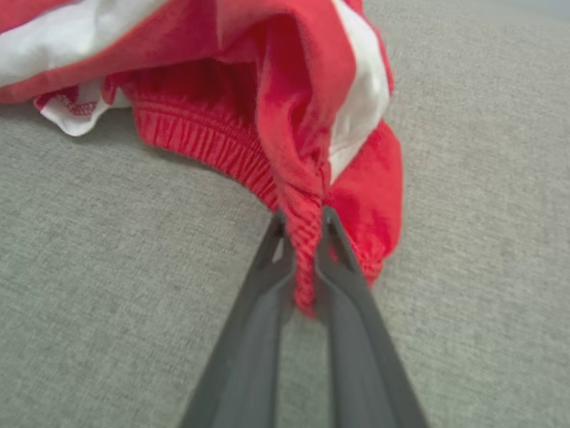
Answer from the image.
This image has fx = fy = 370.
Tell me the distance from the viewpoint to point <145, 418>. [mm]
roughly 104mm

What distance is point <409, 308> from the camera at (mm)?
roughly 119mm

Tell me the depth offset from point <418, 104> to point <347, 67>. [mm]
roughly -82mm

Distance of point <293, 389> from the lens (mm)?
roughly 108mm

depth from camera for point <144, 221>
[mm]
roughly 134mm

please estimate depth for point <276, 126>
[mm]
roughly 95mm

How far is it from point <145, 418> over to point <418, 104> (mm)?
roughly 168mm

